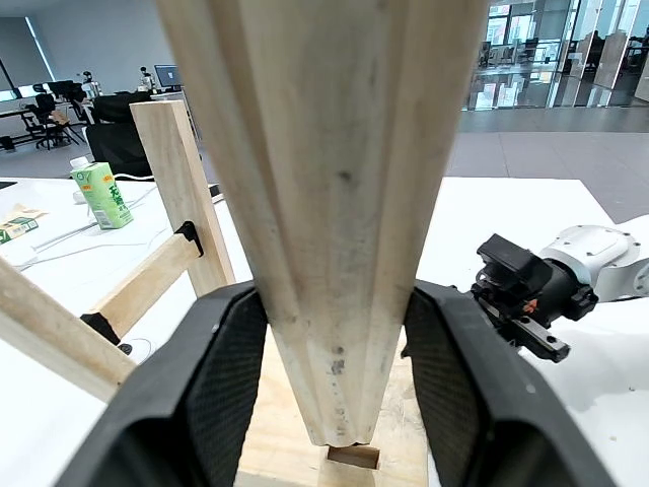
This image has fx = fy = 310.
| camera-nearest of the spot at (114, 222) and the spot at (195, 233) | The spot at (195, 233). |
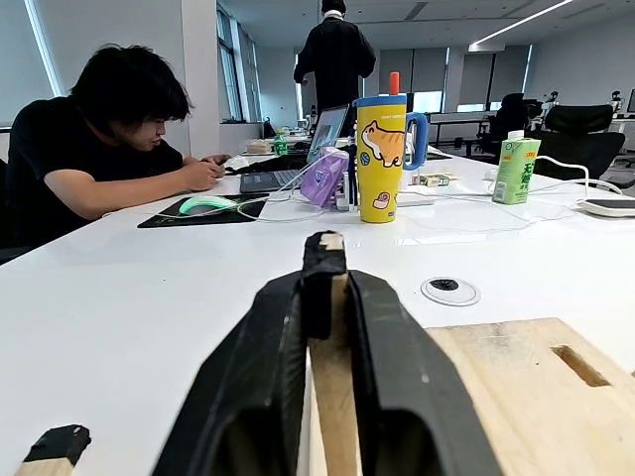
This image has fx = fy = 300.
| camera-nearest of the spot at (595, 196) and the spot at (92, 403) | The spot at (92, 403). |
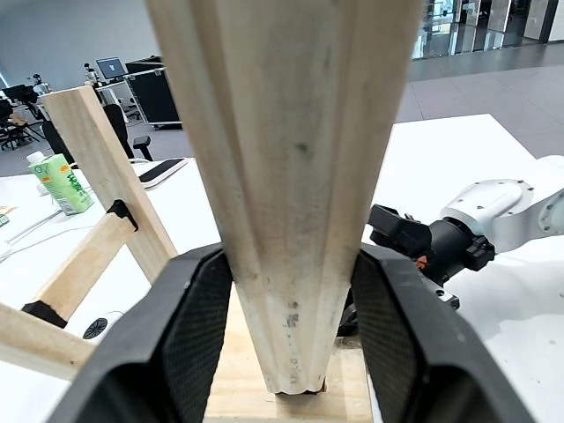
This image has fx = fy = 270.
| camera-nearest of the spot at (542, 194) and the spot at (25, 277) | The spot at (542, 194). |
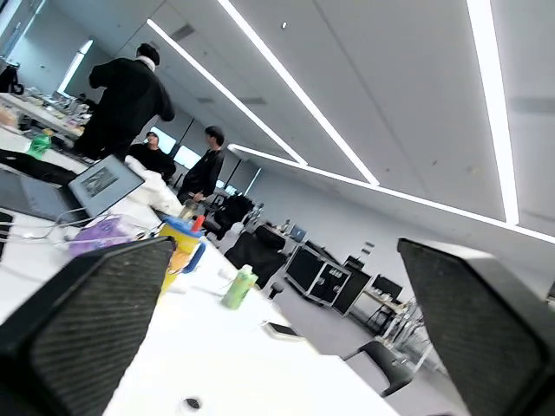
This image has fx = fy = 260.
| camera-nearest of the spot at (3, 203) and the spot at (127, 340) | The spot at (127, 340). |
